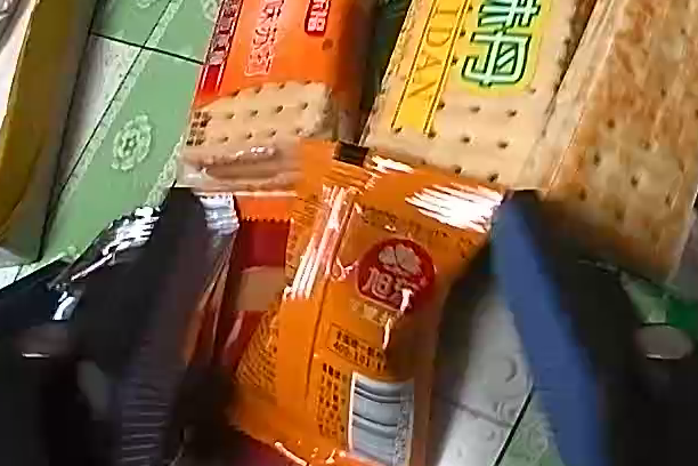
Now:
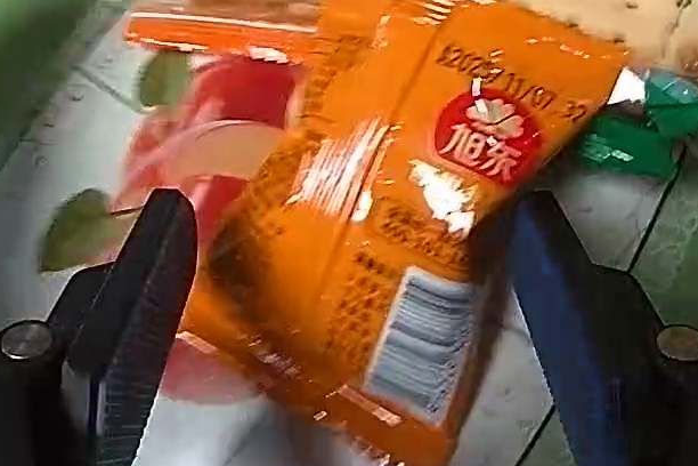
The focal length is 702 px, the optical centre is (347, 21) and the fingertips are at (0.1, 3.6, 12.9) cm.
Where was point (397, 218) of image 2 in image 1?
[341, 339]
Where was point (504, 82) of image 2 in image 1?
[405, 230]
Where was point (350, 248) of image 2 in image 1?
[318, 360]
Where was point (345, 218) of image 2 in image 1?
[311, 340]
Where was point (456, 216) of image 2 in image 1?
[377, 336]
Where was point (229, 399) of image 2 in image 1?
out of view
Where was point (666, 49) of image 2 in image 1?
[525, 183]
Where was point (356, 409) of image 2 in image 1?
out of view
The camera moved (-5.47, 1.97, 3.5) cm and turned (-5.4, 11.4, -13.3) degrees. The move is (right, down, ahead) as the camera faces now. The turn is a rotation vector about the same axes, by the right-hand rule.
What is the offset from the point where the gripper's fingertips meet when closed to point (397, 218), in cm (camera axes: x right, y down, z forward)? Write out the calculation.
In image 1: (341, 339)
Lens distortion: noticeable, but triangulation still works here
Without the rotation = (341, 339) rotated by (5.4, -11.4, 13.3) degrees = (137, 245)
Disparity in x = 137 − 397 = -260 px
Pixels from centre = 137 − 347 = -210 px
Depth = (focal length × move right − pixels from centre × move ahead) / disparity = (702 × (-5.47) − (-210) × 3.5) / (-260) = (-3839.94 − (-735)) / (-260) = -3104.94 / (-260) = 11.9 cm
Right of the camera = (x − centre x) × depth / focal length = (397 − 347) × 11.9 / 702 = 0.8 cm
Down from the camera = (y − centre y) × depth / focal length = (218 − 21) × 11.9 / 702 = 3.3 cm
From the fingertips = (right, down, depth) − fingertips = (0.8, 3.3, 11.9) − (0.1, 3.6, 12.9) = (0.7, -0.3, -1.0) cm
Between the fingers? yes
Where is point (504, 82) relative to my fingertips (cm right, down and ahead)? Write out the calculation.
In image 1: (405, 230)
Lens distortion: small
Without the rotation = (405, 230) rotated by (5.4, -11.4, 13.3) degrees = (225, 153)
Disparity in x = 225 − 504 = -279 px
Pixels from centre = 225 − 347 = -122 px
Depth = (focal length × move right − pixels from centre × move ahead) / disparity = (702 × (-5.47) − (-122) × 3.5) / (-279) = (-3839.94 − (-427)) / (-279) = -3412.94 / (-279) = 12.2 cm
Right of the camera = (x − centre x) × depth / focal length = (504 − 347) × 12.2 / 702 = 2.7 cm
Down from the camera = (y − centre y) × depth / focal length = (82 − 21) × 12.2 / 702 = 1.1 cm
From the fingertips = (right, down, depth) − fingertips = (2.7, 1.1, 12.2) − (0.1, 3.6, 12.9) = (2.6, -2.5, -0.7) cm
Between the fingers? no
